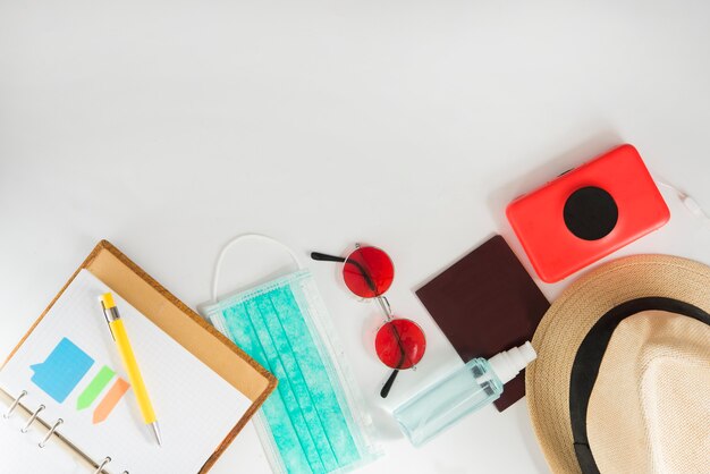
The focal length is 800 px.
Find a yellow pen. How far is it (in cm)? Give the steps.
Pixel: (129, 362)
Opposite edges: (104, 293), (160, 445)
Apparent size = √((160 − 104)² + (445 − 293)²) = 162 px
Physical size ≈ 13.9 cm
Distance = focal length × physical size ÷ apparent size = 800 × 13.9 ÷ 162 = 68.6 cm
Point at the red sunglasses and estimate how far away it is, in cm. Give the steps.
Pixel: (374, 285)
Opposite edges: (355, 245), (408, 367)
Apparent size = √((408 − 355)² + (367 − 245)²) = 133 px
Physical size ≈ 11.8 cm
Distance = focal length × physical size ÷ apparent size = 800 × 11.8 ÷ 133 = 71.0 cm
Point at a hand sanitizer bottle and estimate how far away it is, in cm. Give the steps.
Pixel: (461, 394)
Opposite edges: (402, 430), (532, 348)
Apparent size = √((532 − 402)² + (430 − 348)²) = 154 px
Physical size ≈ 13.6 cm
Distance = focal length × physical size ÷ apparent size = 800 × 13.6 ÷ 154 = 70.6 cm
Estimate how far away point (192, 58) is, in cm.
72.4
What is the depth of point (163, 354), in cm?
69.6
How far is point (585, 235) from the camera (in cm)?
68.4
